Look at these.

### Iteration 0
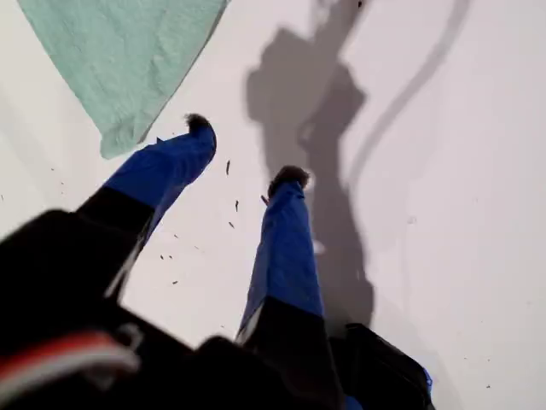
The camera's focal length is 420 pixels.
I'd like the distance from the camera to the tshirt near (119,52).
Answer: about 313 mm
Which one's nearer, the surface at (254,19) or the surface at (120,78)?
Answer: the surface at (254,19)
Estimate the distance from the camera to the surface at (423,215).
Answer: about 286 mm

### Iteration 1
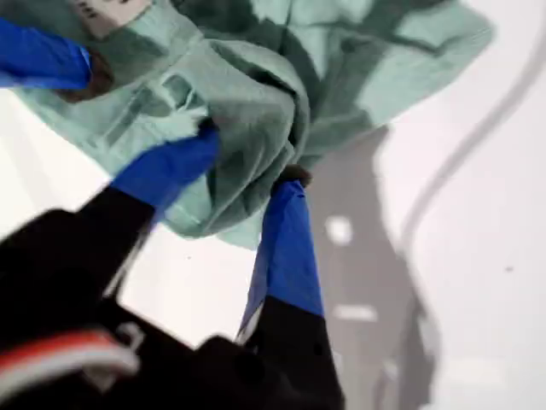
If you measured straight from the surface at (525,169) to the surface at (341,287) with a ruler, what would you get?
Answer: about 127 mm
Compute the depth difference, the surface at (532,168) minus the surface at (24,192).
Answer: about -143 mm
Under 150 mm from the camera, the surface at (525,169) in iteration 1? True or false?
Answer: false
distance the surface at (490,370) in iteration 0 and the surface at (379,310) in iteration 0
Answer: about 90 mm
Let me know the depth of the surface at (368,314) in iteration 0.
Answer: about 322 mm
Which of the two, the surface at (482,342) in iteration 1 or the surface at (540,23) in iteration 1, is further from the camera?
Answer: the surface at (482,342) in iteration 1
